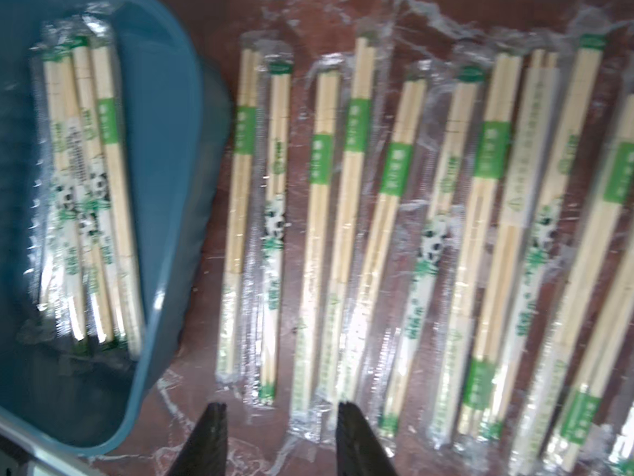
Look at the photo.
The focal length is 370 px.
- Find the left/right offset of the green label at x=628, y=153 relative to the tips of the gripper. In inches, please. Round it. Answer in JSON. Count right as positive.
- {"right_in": 6}
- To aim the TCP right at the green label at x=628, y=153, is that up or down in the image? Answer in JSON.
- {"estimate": "up"}
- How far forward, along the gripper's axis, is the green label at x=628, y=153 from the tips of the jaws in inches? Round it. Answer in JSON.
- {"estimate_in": 4}
